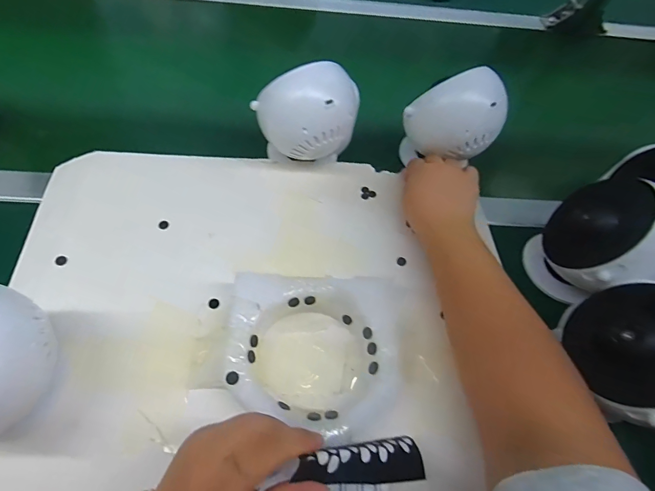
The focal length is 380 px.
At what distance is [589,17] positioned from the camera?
2.299 feet

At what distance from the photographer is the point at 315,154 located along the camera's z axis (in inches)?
16.34

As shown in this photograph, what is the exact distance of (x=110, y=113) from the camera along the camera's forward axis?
3.514ft

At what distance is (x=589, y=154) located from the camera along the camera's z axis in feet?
3.29

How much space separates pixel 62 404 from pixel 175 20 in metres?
1.00

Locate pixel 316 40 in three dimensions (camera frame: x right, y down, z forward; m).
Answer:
(-0.032, -0.530, 0.986)

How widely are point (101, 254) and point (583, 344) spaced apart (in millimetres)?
444

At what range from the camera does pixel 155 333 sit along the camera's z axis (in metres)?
0.34

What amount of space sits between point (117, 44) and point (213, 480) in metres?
1.11

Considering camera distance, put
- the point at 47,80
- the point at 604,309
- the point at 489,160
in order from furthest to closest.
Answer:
1. the point at 489,160
2. the point at 47,80
3. the point at 604,309

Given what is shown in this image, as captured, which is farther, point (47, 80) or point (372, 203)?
point (47, 80)

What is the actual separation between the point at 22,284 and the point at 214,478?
0.907 feet

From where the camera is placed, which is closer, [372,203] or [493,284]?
[493,284]

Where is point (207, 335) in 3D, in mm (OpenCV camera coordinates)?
(-111, 82, 342)

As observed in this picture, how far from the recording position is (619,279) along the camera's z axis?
34.1 centimetres

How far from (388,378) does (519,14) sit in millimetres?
760

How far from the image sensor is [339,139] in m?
0.42

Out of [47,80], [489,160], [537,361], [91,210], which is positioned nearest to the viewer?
[537,361]

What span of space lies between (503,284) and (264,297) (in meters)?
0.21

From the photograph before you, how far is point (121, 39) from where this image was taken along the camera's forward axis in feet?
3.14

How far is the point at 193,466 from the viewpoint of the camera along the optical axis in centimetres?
21.9

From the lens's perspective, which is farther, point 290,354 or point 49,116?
point 49,116

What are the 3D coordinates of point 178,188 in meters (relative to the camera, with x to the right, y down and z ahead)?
(-0.167, -0.063, 0.412)
